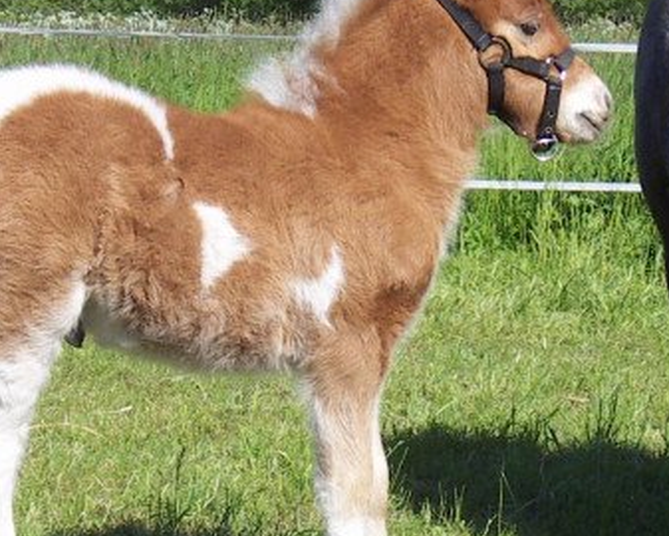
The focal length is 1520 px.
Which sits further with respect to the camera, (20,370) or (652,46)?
(652,46)

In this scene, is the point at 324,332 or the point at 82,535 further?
the point at 82,535

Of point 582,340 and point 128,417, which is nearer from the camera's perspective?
point 128,417

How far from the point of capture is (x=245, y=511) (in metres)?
4.72

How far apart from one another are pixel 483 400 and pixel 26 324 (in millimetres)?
3233

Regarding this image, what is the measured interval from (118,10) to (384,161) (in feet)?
131

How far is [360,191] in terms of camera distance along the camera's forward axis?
11.7ft

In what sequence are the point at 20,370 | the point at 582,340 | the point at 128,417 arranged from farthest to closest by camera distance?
the point at 582,340, the point at 128,417, the point at 20,370

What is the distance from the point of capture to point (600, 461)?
17.9 ft

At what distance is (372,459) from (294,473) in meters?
1.55

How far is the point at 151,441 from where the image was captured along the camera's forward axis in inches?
217

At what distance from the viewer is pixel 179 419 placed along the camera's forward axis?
19.0ft

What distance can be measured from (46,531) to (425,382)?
2308 mm

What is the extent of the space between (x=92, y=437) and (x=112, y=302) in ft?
7.71

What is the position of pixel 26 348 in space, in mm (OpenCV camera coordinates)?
(-666, 174, 3267)

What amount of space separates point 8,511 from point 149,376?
3178 millimetres

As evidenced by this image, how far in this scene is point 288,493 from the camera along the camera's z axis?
4909 mm

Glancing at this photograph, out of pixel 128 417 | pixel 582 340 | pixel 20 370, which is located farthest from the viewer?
pixel 582 340

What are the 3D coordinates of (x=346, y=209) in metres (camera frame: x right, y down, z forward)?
(0.03, -0.13, 3.51)

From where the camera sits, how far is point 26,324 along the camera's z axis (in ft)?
10.7

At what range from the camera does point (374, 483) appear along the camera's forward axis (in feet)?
11.6

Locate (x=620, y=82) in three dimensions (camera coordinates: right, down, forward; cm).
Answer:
(171, -111, 927)

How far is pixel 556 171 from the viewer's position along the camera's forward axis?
342 inches
